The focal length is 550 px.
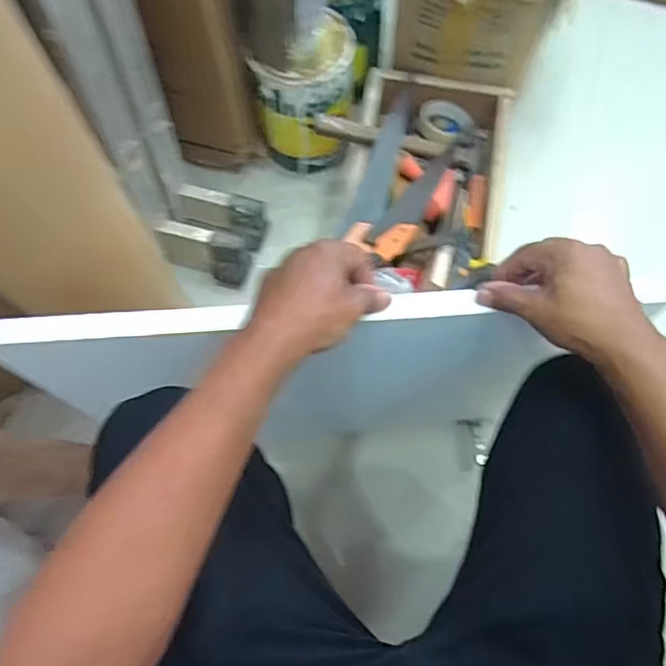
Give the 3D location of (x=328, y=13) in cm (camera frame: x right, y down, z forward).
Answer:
(-0.3, -46.8, 88.2)

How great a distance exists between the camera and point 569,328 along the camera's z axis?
0.401 meters

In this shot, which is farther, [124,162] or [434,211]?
[434,211]

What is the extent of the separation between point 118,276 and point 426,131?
2.028 feet

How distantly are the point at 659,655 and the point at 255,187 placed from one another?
937mm

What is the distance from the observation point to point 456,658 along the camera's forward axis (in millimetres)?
361

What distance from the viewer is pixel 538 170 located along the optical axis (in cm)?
113.0

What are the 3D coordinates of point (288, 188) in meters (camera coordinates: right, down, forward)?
(-0.079, -0.260, 1.062)

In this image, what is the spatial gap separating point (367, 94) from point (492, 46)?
21.3 cm

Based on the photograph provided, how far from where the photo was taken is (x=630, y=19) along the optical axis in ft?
4.128

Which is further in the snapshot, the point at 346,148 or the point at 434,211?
the point at 346,148

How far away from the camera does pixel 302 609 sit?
40.4 centimetres

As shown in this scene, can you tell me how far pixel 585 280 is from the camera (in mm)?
404

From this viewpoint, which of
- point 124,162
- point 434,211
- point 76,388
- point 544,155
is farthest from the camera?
point 544,155

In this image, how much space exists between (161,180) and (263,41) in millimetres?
254

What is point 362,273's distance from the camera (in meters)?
0.478

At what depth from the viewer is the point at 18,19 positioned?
0.477m

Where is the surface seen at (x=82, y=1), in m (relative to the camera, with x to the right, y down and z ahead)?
(-0.267, -0.348, 0.650)

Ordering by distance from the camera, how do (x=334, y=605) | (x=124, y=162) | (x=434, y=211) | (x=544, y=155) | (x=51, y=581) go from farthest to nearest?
(x=544, y=155), (x=434, y=211), (x=124, y=162), (x=334, y=605), (x=51, y=581)

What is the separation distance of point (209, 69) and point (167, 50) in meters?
0.066

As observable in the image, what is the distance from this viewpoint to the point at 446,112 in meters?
1.028

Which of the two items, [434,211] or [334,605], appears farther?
[434,211]

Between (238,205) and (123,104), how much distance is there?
23.1 centimetres
